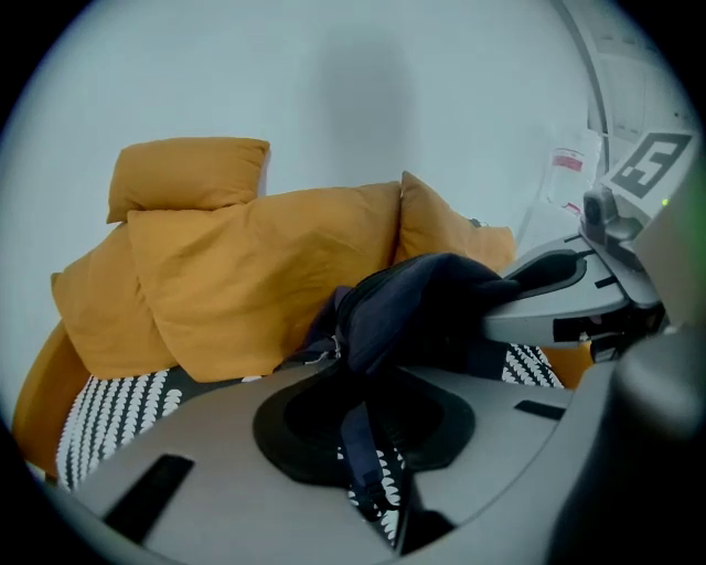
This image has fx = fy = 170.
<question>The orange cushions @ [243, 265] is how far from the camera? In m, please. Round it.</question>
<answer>approximately 0.20 m</answer>
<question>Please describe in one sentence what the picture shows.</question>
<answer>The picture shows a robot's grey gripper in front of a dark blue bag, with several orange cushions resting on a black-and-white patterned surface against a pale wall.</answer>
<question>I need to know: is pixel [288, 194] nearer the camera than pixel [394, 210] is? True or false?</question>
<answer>true</answer>
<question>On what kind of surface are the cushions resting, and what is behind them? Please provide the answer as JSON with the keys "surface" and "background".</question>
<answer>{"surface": "black-and-white patterned fabric seat", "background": "pale wall"}</answer>
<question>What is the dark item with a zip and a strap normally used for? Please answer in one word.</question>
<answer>Carrying</answer>
